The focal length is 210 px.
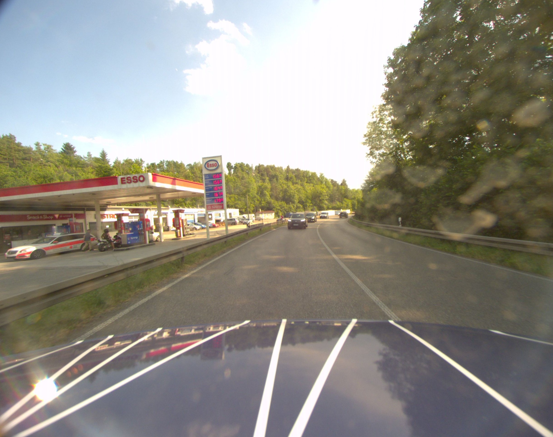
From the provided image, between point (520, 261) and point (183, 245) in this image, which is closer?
point (520, 261)

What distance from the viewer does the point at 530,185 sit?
6.65 meters

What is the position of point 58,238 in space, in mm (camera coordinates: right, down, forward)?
(-16157, 1508, 16196)

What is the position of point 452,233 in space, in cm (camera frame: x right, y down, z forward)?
(832, 71, 944)

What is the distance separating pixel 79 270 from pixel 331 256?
12.0 metres

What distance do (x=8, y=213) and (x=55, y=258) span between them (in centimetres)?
916

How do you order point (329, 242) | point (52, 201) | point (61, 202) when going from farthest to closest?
1. point (61, 202)
2. point (52, 201)
3. point (329, 242)

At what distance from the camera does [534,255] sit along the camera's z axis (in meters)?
5.18

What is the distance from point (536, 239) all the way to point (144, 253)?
19.9m

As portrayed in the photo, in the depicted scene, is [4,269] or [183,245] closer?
[4,269]

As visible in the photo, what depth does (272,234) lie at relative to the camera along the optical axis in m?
16.8

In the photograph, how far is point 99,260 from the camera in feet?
42.7

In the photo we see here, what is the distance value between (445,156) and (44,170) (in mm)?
111829

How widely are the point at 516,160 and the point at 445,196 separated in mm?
3027

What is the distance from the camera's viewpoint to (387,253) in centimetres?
831

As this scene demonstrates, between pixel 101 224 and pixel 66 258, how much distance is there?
25.8 feet

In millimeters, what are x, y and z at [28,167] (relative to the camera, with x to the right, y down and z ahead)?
(-69108, -14297, 60827)

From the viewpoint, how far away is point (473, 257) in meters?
6.71

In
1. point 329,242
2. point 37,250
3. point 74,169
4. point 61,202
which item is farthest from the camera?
point 74,169

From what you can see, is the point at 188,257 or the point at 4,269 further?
the point at 4,269

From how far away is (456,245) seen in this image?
27.7ft

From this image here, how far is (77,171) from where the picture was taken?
82.2m

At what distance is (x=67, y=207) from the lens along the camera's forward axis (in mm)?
23333
